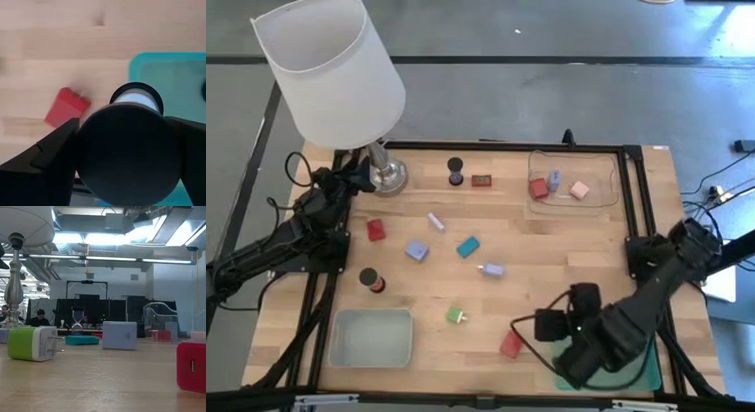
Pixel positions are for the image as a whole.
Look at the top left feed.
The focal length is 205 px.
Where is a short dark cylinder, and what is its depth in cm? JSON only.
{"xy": [129, 146], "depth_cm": 8.5}
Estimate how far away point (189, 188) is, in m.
0.08
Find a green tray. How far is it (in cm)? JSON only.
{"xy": [181, 80], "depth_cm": 27.9}
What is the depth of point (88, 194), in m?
0.33
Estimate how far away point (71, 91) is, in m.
0.30
